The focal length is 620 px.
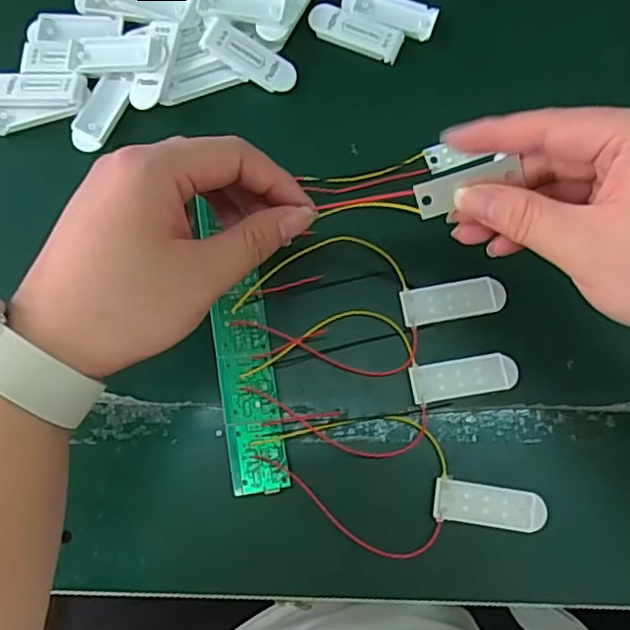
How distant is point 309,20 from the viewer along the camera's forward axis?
14.94 inches

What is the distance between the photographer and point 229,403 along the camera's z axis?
316 millimetres

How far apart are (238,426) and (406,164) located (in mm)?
179

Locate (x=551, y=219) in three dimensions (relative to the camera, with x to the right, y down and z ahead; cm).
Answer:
(9.4, -3.8, 24.6)

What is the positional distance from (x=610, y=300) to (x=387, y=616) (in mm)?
228

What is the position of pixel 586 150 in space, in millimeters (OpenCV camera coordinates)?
(104, -63, 238)

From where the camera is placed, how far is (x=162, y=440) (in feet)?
1.091

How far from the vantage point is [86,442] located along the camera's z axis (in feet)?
1.088

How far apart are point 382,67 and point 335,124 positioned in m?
0.047

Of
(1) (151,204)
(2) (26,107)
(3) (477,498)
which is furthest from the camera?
(2) (26,107)

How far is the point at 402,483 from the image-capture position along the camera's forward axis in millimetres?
336

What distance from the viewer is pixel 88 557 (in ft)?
1.042

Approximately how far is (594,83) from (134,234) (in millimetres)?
289

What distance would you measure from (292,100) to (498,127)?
0.156 meters

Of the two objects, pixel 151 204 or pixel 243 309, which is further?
pixel 243 309

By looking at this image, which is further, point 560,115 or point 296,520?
point 296,520

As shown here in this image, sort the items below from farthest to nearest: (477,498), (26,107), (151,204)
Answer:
(26,107), (477,498), (151,204)

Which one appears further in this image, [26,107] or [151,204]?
[26,107]

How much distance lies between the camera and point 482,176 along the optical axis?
0.271 m

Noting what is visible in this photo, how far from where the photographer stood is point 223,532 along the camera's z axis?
0.322 m

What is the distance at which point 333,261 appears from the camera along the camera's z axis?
34.4cm

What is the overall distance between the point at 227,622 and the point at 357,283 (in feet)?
0.833

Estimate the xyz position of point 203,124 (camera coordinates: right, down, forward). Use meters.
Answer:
(-0.065, -0.112, 0.366)
